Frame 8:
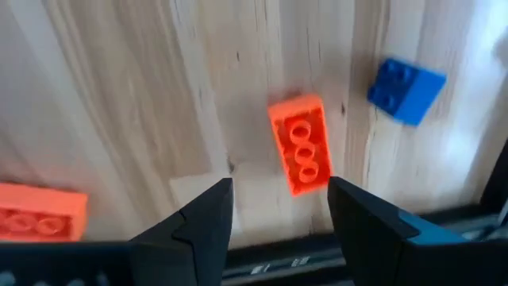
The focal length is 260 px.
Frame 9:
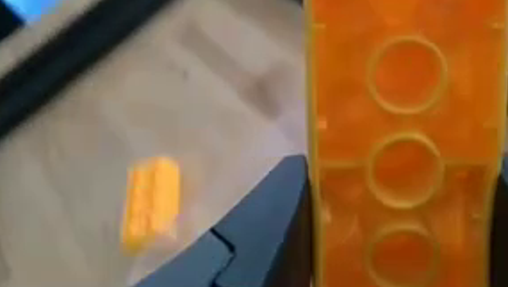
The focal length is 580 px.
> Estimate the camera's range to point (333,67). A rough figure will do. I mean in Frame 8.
Approx. 17cm.
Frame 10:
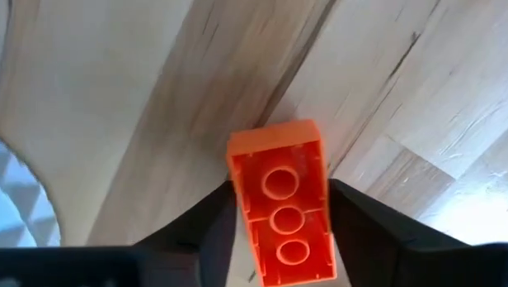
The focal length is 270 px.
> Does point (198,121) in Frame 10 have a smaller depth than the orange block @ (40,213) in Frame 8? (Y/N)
Y.
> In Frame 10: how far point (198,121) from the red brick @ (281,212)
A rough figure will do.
Approx. 5cm.
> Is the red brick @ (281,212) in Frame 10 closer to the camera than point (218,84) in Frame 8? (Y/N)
Y.
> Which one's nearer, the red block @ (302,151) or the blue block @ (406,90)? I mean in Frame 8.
The blue block.
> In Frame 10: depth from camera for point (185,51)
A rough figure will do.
Approx. 10cm.
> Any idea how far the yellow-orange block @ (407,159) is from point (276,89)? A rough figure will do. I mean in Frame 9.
Approx. 36cm.
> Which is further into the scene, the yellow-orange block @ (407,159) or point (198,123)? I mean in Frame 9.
Point (198,123).
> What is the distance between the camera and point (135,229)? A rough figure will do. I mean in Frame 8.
Approx. 21cm.
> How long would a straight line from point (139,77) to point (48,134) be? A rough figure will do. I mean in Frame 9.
Approx. 10cm.
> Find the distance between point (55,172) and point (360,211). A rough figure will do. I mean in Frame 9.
Approx. 46cm.
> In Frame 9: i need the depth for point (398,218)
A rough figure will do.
Approx. 9cm.
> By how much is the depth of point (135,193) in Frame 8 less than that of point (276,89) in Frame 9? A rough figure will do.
26cm.
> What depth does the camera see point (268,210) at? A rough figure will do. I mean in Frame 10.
Approx. 10cm.
